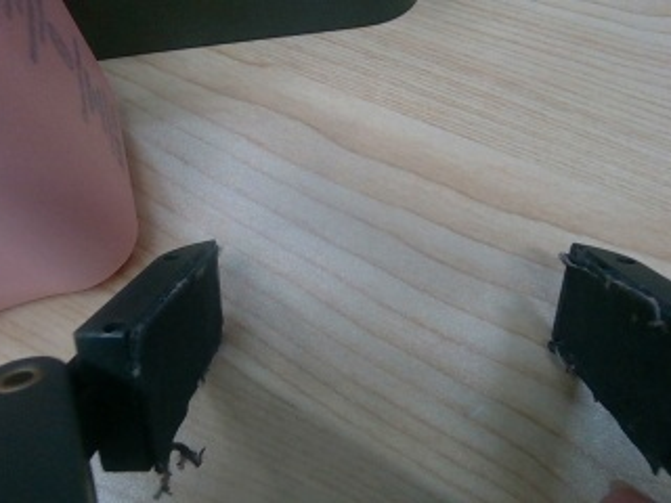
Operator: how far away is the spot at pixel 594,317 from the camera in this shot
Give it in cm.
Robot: 7.7cm.
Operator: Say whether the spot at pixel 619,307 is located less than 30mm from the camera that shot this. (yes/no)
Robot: No.
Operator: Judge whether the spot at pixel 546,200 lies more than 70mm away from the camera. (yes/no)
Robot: Yes.
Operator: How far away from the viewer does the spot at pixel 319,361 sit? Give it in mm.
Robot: 100mm.
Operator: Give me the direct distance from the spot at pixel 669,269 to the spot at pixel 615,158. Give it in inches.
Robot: 1.4in.
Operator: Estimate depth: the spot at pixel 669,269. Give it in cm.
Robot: 10.9cm.
